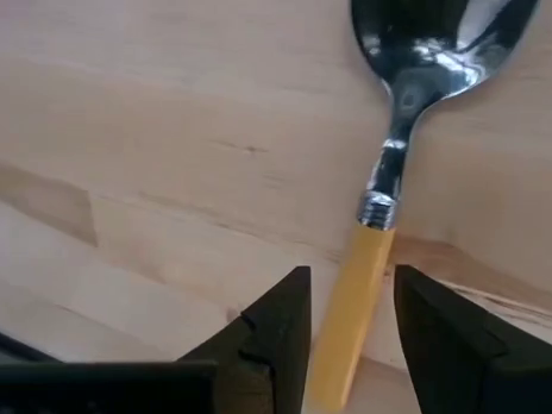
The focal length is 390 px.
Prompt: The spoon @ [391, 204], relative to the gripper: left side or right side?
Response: right

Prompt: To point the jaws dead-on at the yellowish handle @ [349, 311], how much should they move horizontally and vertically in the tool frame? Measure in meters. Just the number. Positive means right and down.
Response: [-0.001, 0.024]

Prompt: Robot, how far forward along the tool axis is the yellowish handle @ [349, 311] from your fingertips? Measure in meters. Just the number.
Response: 0.020

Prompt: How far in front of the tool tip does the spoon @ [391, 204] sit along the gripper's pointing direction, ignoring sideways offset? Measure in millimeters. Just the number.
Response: 15

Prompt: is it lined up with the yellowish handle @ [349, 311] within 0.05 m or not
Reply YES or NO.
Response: YES

